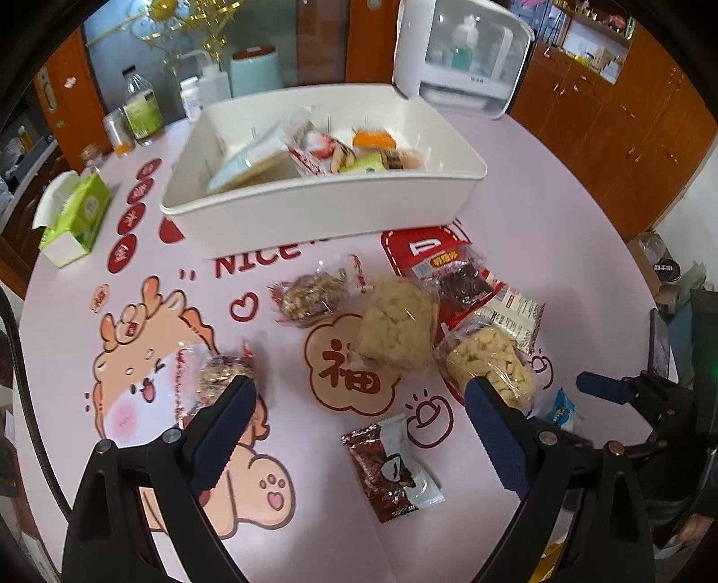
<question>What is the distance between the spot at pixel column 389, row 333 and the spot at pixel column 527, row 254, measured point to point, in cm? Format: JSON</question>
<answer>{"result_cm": 22.9}</answer>
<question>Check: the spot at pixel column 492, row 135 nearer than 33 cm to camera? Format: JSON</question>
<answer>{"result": false}</answer>
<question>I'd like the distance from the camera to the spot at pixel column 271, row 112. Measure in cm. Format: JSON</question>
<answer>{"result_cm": 32.4}</answer>
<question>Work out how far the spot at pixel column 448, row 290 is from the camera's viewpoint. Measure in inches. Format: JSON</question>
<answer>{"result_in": 9.6}</answer>
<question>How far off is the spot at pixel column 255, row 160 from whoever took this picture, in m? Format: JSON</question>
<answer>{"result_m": 0.237}</answer>
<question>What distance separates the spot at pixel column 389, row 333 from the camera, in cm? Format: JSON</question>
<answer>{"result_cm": 20.9}</answer>
